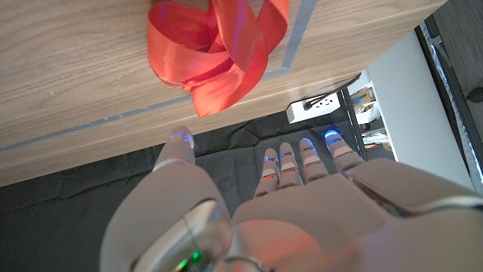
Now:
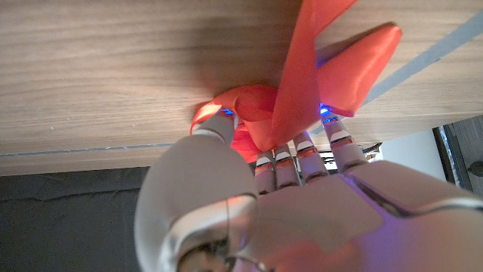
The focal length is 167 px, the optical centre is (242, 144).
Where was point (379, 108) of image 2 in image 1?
[329, 16]
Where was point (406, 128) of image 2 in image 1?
[372, 45]
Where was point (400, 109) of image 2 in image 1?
[349, 14]
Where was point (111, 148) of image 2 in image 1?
[109, 119]
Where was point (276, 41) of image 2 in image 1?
out of view
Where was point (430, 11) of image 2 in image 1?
out of view
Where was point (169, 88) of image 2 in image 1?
[133, 18]
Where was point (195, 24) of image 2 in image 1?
out of view
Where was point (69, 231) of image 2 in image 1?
[95, 220]
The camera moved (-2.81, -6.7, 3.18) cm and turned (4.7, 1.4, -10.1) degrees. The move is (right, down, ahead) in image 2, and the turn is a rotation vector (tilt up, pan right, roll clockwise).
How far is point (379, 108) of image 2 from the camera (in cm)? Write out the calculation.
In image 1: (329, 16)
Lens distortion: small, but non-square pixels can throw off triangulation
Estimated depth ≈ 17.9 cm
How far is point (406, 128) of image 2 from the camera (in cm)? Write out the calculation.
In image 1: (372, 45)
Lens distortion: small, but non-square pixels can throw off triangulation
Estimated depth ≈ 27.0 cm
